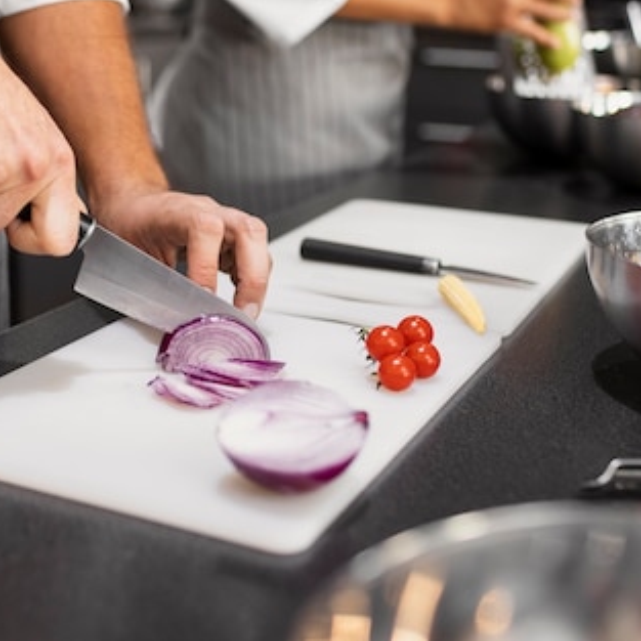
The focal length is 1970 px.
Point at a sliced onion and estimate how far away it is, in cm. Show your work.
Position in the image: (291, 435)
Opposite edges: (218, 435), (365, 435)
Size in the image = 365 − 218 = 147 px
True size ≈ 8.2 cm
Distance = focal length × true size ÷ size in the image = 1970 × 8.2 ÷ 147 = 109.9 cm
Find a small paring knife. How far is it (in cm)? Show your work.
Position in the image: (398, 263)
Opposite edges: (302, 246), (535, 283)
Size in the image = √((535 − 302)² + (283 − 246)²) = 236 px
True size ≈ 18.1 cm
Distance = focal length × true size ÷ size in the image = 1970 × 18.1 ÷ 236 = 151.1 cm
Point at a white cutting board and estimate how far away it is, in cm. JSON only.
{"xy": [181, 451], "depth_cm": 114.5}
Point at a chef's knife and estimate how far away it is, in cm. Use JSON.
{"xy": [134, 279], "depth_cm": 131.4}
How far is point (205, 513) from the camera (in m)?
1.074
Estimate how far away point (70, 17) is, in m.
1.561
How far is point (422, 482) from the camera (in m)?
1.122
